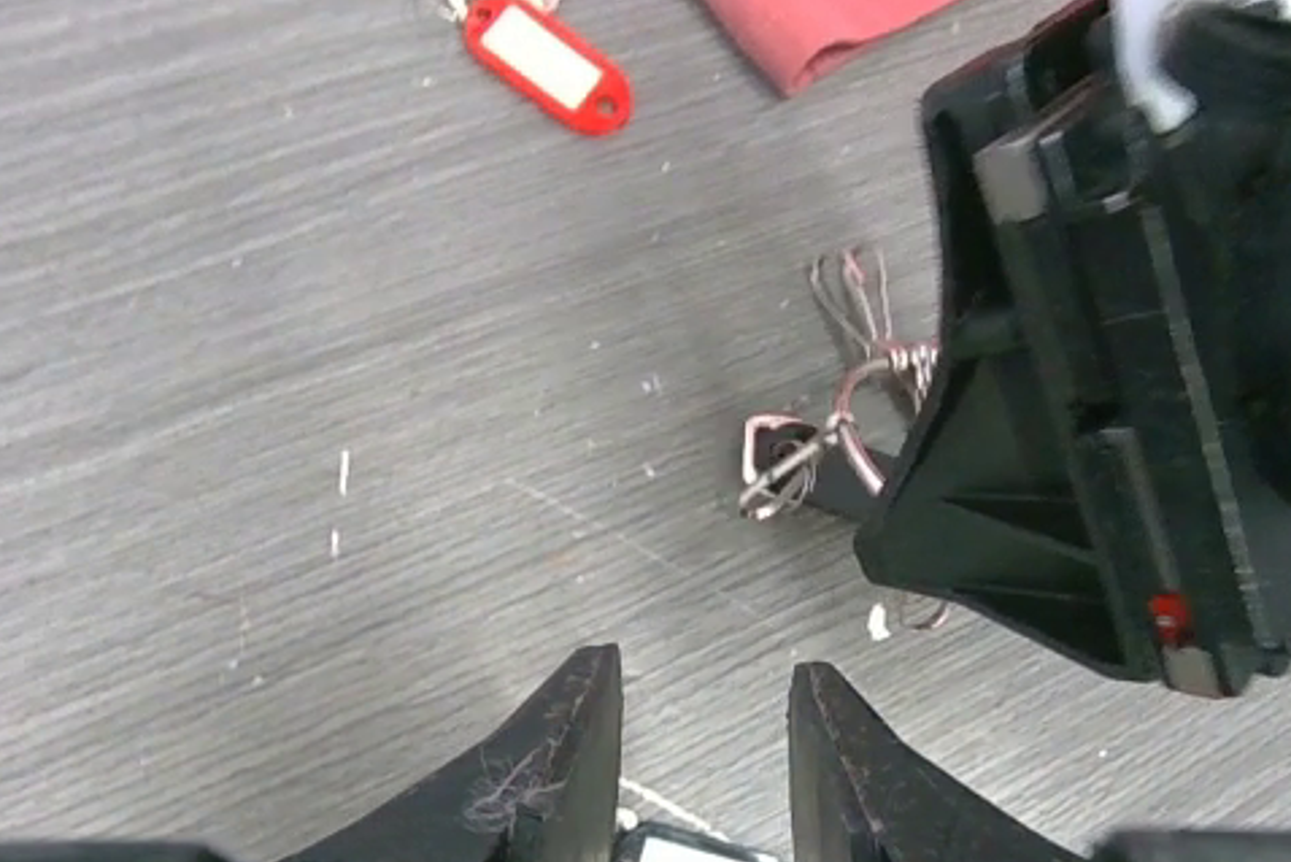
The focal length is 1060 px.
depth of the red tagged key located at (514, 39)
27.7 centimeters
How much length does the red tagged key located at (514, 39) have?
5.0 centimeters
